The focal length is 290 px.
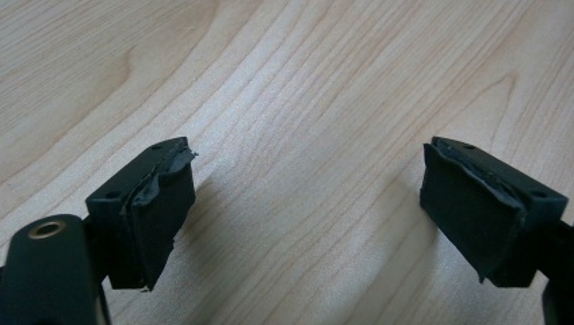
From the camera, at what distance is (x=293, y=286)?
9.0 cm

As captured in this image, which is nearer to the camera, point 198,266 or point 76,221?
point 76,221

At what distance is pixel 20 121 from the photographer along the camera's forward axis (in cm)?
11.3

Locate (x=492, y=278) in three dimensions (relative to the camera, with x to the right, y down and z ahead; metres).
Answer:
(0.047, 0.027, 0.067)

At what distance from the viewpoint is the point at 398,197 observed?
0.10 metres

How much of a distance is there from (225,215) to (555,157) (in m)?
0.12

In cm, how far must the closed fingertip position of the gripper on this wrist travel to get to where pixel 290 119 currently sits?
2.1

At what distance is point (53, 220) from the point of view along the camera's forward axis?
0.06m

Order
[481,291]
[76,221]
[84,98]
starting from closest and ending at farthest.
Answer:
[76,221]
[481,291]
[84,98]

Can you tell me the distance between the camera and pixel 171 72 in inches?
4.86

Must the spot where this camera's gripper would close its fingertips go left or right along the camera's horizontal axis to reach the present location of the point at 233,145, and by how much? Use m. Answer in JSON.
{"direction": "left", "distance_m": 0.030}

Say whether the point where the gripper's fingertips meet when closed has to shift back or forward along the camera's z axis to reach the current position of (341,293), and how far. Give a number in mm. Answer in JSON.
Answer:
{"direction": "back", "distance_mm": 23}

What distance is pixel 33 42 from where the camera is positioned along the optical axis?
0.426 feet

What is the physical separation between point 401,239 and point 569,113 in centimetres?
8.9

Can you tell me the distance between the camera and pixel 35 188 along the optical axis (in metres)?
0.10

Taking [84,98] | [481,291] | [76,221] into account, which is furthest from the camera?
[84,98]

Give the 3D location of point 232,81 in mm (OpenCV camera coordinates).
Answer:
(-23, -33, 122)

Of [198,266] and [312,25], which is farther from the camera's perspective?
[312,25]

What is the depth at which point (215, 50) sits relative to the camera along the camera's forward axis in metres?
0.13

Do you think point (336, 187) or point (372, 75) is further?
point (372, 75)

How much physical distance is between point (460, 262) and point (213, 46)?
12.6 centimetres

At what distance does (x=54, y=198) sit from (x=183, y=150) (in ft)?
0.18

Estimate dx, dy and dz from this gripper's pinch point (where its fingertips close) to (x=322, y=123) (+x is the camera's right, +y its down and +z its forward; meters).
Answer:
(0.004, -0.017, 0.002)

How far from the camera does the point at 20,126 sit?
0.369ft

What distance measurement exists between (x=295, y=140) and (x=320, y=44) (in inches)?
1.96

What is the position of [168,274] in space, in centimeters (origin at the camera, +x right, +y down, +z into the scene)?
(-3.7, 3.5, 9.1)
